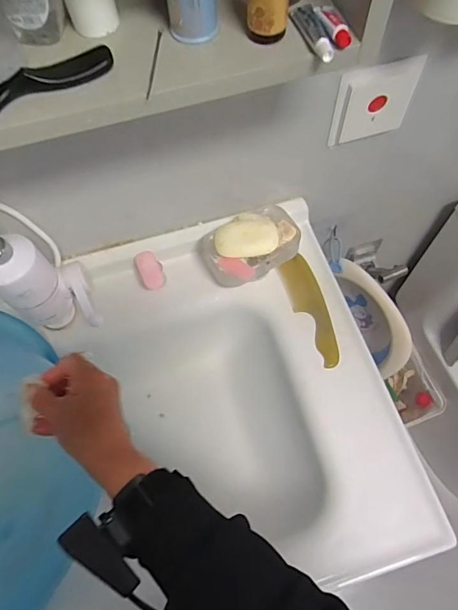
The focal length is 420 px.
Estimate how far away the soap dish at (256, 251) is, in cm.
60.8
